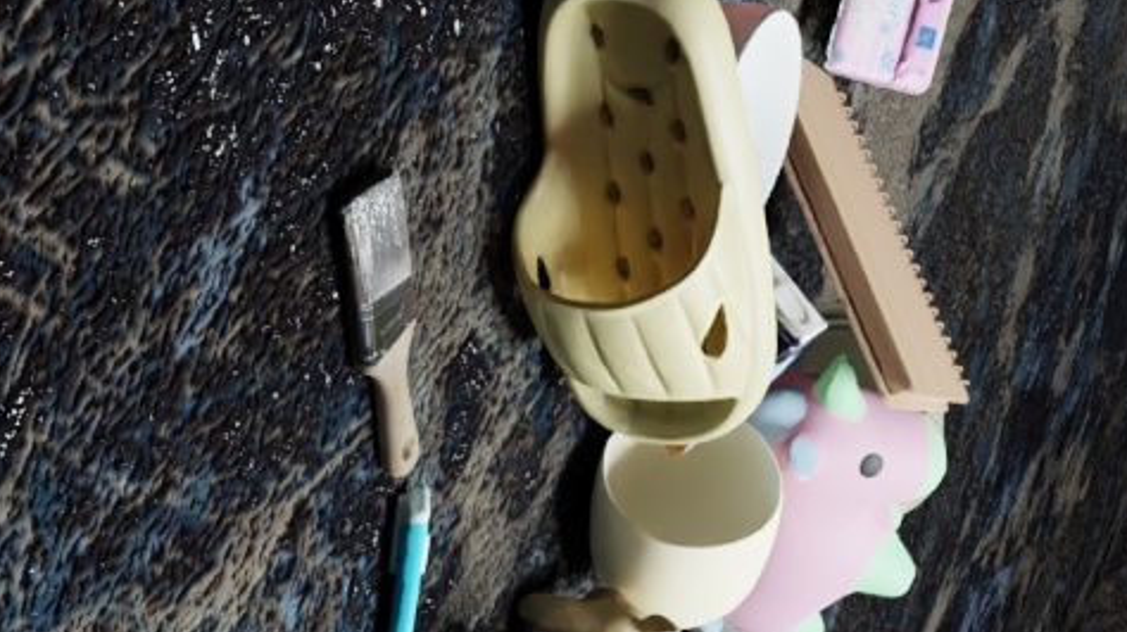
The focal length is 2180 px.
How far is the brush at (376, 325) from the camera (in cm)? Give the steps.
Edge pixels: (370, 185), (403, 478)
True size across the line of sight ~ 11.6 cm
Apparent size = sqrt((403 - 370)**2 + (478 - 185)**2) = 295 px
Depth = focal length * true size / apparent size = 2180 * 11.6 / 295 = 85.7 cm
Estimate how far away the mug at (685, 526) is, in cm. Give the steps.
Edge pixels: (685, 446), (685, 629)
True size across the line of sight ~ 9.7 cm
Apparent size = 629 - 446 = 183 px
Depth = focal length * true size / apparent size = 2180 * 9.7 / 183 = 115.6 cm
